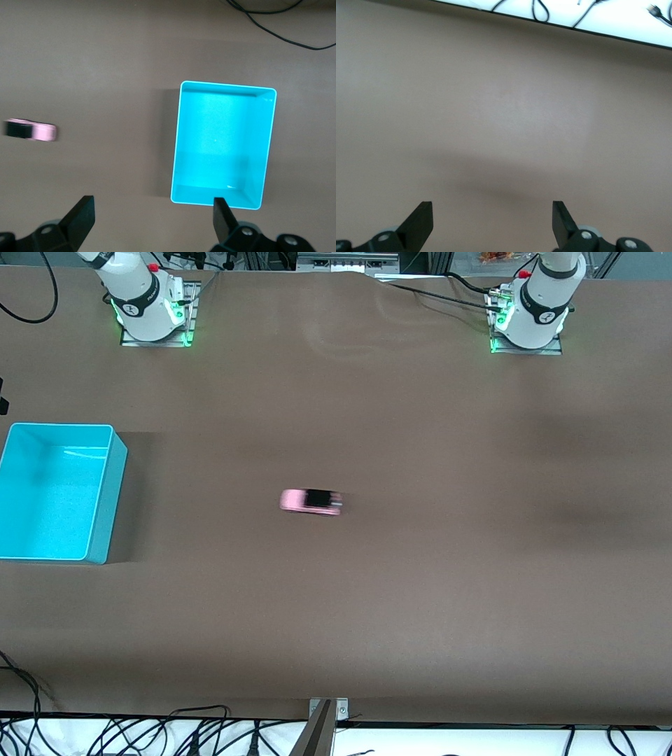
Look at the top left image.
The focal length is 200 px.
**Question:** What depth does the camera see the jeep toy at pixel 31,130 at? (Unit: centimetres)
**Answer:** 61.9 cm

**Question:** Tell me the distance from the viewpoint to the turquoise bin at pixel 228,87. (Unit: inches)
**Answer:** 20.2 in

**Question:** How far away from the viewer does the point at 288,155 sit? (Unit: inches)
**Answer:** 24.5 in

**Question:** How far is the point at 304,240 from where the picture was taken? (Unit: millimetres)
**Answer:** 96 mm

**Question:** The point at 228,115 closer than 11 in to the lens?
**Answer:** No

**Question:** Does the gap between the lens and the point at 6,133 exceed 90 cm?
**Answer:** No

